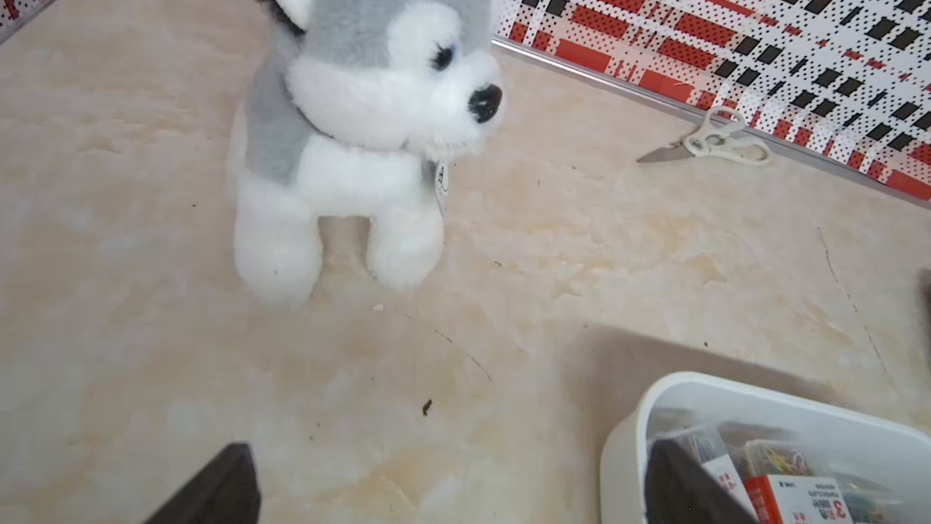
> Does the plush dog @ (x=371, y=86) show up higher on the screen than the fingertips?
Yes.
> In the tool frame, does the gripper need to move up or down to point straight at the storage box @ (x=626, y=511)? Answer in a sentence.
You'd move down.
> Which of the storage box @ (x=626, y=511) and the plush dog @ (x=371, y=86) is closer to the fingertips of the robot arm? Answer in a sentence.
It would be the plush dog.
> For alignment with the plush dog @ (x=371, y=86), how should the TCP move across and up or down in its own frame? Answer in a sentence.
You'd move 3.2 cm left and 3.7 cm up.
